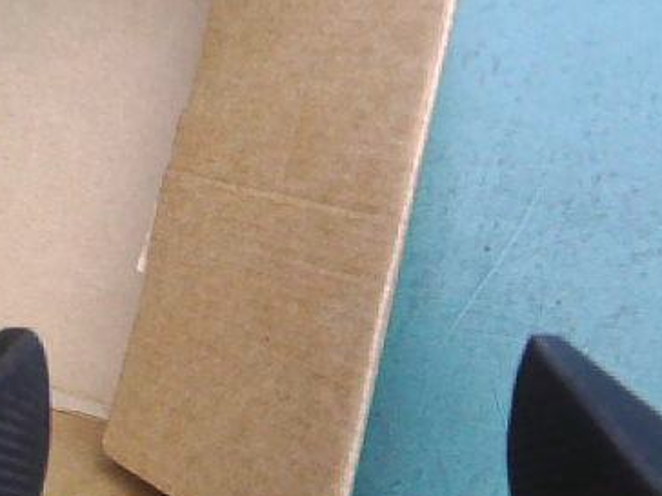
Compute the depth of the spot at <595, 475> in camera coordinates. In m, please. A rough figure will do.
About 0.10 m from the camera.
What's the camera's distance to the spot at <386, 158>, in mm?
It's 232 mm away.
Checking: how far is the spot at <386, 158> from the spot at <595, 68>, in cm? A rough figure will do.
Straight line: 15 cm.
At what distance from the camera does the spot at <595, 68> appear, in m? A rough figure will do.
0.35 m or so.
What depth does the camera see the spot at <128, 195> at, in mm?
The camera is 353 mm from the spot at <128, 195>.
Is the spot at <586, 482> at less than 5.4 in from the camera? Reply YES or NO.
YES
